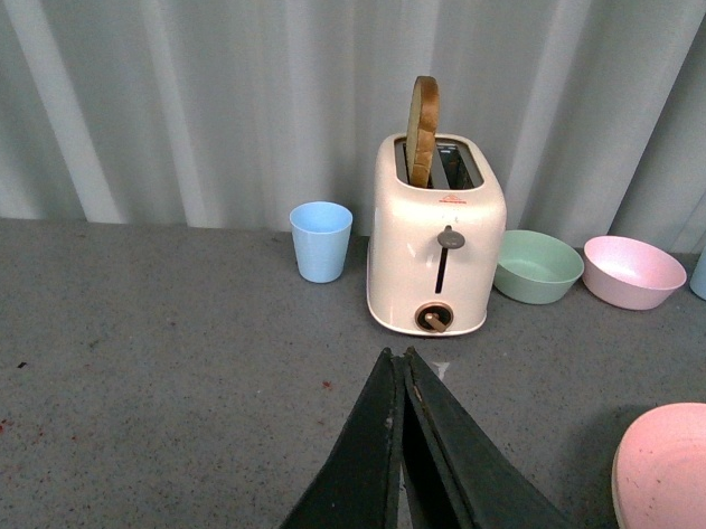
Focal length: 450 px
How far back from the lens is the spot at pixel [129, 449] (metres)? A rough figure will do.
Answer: 0.38
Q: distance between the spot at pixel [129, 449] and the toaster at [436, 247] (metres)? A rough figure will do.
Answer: 0.33
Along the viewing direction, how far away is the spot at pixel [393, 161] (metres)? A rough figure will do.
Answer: 0.50
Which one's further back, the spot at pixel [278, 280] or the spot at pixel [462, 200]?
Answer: spot at pixel [278, 280]
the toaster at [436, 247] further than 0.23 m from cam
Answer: Yes
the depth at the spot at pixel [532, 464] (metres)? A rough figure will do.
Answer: 0.38
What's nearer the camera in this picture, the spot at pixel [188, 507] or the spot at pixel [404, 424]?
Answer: spot at pixel [404, 424]
